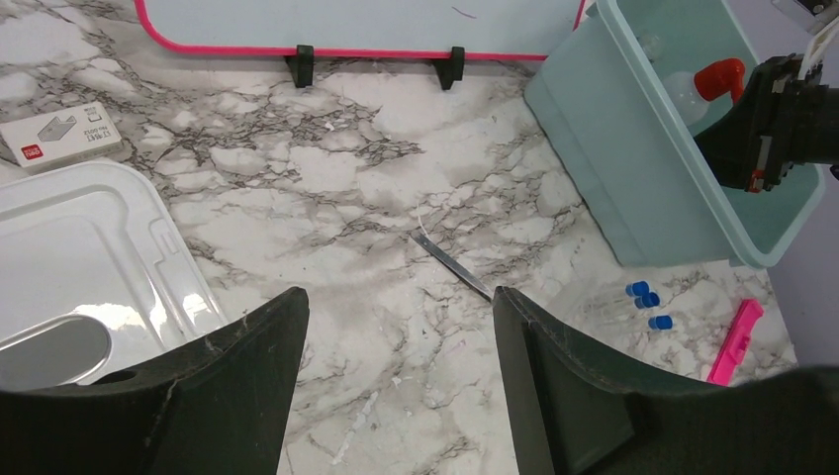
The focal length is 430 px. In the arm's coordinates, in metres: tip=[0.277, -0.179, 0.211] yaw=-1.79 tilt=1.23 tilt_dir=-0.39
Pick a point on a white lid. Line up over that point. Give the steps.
White lid: pixel (97, 259)
Going straight down, the gripper lands at: (294, 342)
Offset right in the image: about -0.127 m
Offset up in the image: about 0.043 m
Image right, in the arm's axes = (cos(yaw), sin(yaw)) = (cos(-1.79), sin(-1.79)) = (-0.217, -0.976)
Image up, in the arm's axes = (-sin(yaw), cos(yaw)) = (0.976, -0.217)
Move = offset right * image right + offset up * image up = -0.127 * (-0.217, -0.976) + 0.043 * (0.976, -0.217) = (0.070, 0.115) m
Target = tip + move = (0.277, -0.179) + (0.070, 0.115) = (0.347, -0.064) m
Length of the move = sqrt(0.070^2 + 0.115^2) = 0.135 m
Lined up before the move (within 0.02 m)? 0.135 >= 0.02, so no
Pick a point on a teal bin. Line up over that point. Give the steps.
Teal bin: pixel (674, 220)
Going straight down, the gripper lands at: (294, 342)
Offset right in the image: about 0.321 m
Offset up in the image: about 0.115 m
Image right, in the arm's axes = (cos(yaw), sin(yaw)) = (cos(-1.79), sin(-1.79)) = (-0.217, -0.976)
Image up, in the arm's axes = (-sin(yaw), cos(yaw)) = (0.976, -0.217)
Move = offset right * image right + offset up * image up = 0.321 * (-0.217, -0.976) + 0.115 * (0.976, -0.217) = (0.043, -0.338) m
Target = tip + move = (0.277, -0.179) + (0.043, -0.338) = (0.320, -0.517) m
Length of the move = sqrt(0.043^2 + (-0.338)^2) = 0.341 m
Lined up before the move (within 0.02 m)? 0.341 >= 0.02, so no
